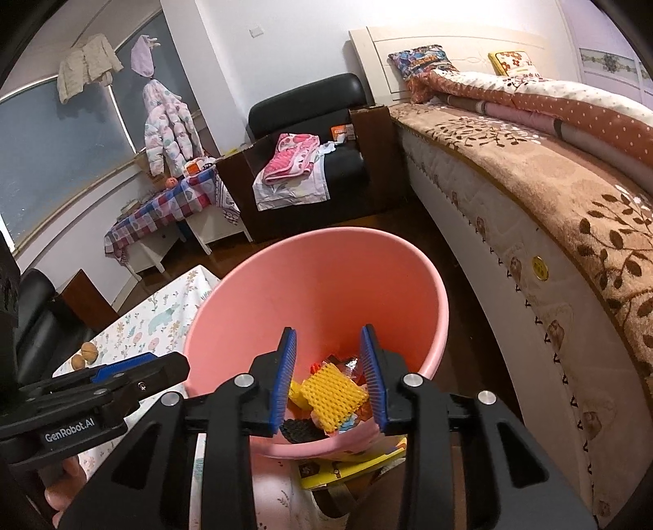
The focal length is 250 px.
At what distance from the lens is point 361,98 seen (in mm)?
1330

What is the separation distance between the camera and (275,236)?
1395 millimetres

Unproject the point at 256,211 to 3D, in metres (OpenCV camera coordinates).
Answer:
(-0.387, -0.310, 1.305)

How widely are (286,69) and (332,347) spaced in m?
1.85

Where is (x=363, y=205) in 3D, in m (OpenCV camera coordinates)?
(0.177, -0.318, 1.231)

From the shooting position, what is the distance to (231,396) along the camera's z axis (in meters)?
0.07

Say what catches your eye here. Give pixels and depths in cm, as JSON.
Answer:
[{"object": "yellow book", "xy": [350, 465], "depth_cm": 26.3}]

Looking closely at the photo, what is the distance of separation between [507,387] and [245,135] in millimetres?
2009

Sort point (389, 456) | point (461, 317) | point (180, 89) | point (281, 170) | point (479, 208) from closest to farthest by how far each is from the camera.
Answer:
point (389, 456) → point (479, 208) → point (461, 317) → point (281, 170) → point (180, 89)

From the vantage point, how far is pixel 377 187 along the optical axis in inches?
45.92

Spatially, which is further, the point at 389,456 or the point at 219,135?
the point at 219,135

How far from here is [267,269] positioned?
27.8 cm

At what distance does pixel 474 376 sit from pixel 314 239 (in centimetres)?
55.5

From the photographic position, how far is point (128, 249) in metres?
1.54

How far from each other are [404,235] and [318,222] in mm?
468

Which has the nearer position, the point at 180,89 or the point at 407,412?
the point at 407,412

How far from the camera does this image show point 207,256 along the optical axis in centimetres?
158.4

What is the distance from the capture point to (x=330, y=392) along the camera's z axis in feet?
0.84
